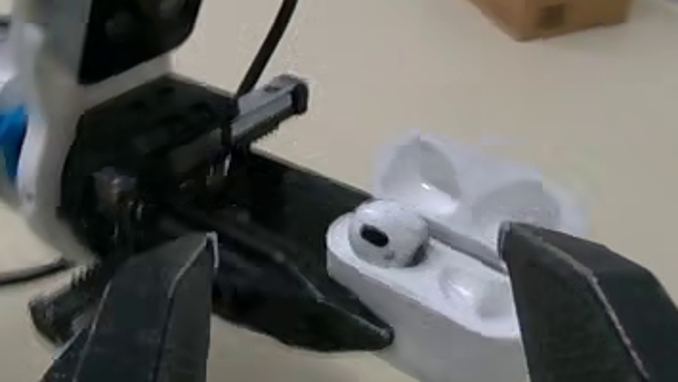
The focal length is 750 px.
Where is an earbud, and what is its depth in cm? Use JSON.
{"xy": [388, 233], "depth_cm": 16.4}
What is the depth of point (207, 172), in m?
0.225
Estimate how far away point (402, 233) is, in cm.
16.3
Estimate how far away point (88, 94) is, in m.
0.216
